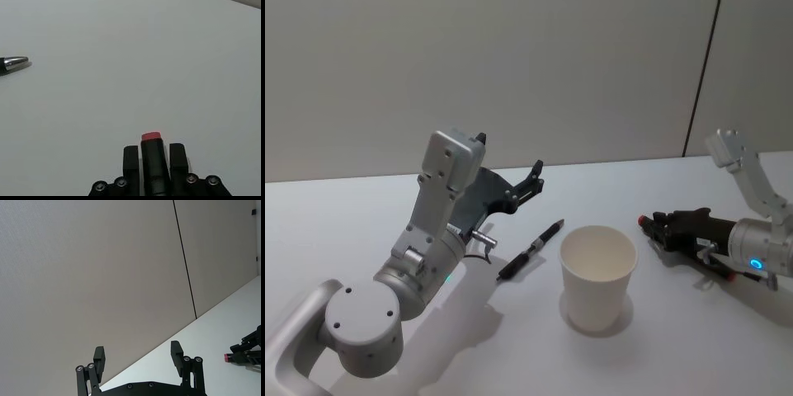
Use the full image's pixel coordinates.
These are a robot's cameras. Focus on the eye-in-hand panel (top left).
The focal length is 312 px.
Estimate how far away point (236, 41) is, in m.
0.247
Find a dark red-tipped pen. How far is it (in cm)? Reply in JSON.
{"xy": [151, 172], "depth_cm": 14.9}
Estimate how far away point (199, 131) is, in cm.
20.0
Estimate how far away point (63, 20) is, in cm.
27.4
